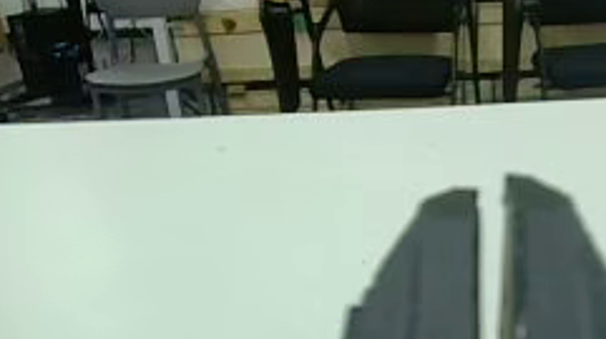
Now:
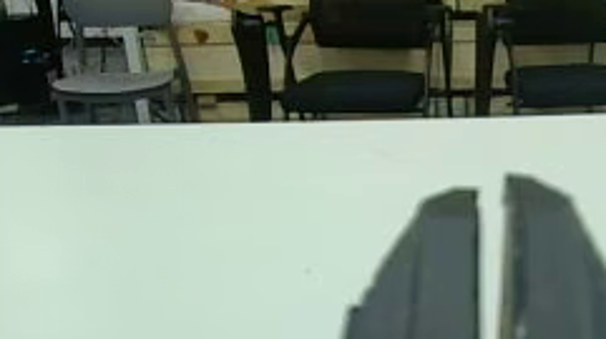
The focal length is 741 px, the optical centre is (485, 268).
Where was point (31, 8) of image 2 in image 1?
[61, 2]
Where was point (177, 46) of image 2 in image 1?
[205, 35]
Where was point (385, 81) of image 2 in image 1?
[413, 66]
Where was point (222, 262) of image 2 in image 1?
[278, 255]
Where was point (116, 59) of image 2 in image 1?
[146, 50]
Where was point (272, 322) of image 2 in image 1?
[334, 315]
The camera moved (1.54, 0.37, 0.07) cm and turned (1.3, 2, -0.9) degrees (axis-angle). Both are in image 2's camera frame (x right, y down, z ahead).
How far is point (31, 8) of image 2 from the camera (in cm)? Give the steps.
Same point in image 1: (61, 2)
Lens distortion: small
With the camera's turn undone = (61, 2) rotated by (-1.3, -2, 0.9) degrees = (34, 9)
Disparity in x = 34 - 31 = 3 px, too small to triangulate
Depth ≈ 352.6 cm
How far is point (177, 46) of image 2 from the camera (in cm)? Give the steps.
Same point in image 1: (205, 35)
Lens distortion: small
With the camera's turn undone = (205, 35) rotated by (-1.3, -2, 0.9) degrees = (181, 46)
Disparity in x = 181 - 177 = 4 px, too small to triangulate
Depth ≈ 279.2 cm
